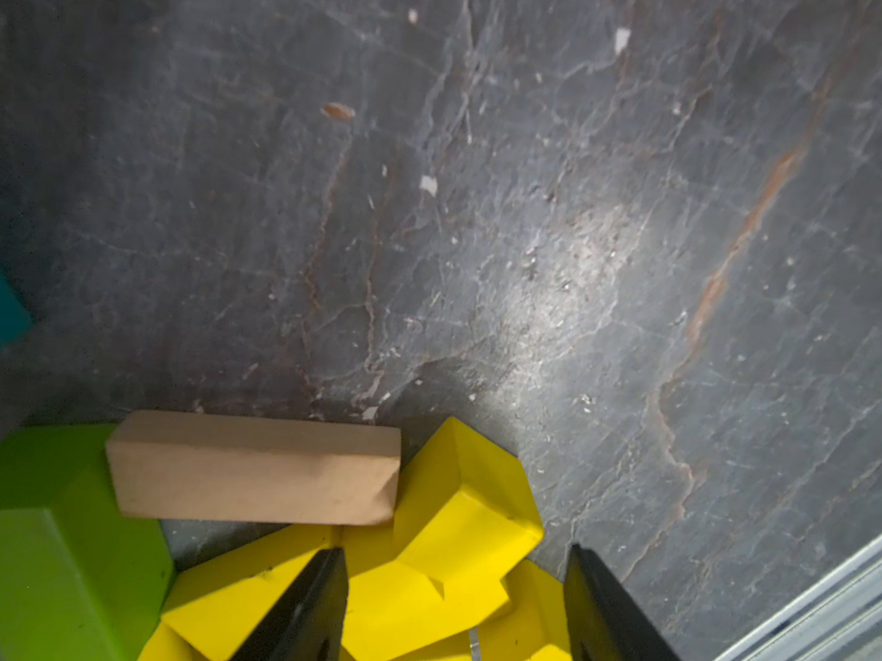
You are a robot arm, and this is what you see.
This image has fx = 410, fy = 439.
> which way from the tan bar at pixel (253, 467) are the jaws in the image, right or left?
Right.
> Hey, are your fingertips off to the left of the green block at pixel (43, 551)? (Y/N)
N.
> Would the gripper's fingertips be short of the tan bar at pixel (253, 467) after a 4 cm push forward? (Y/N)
N.
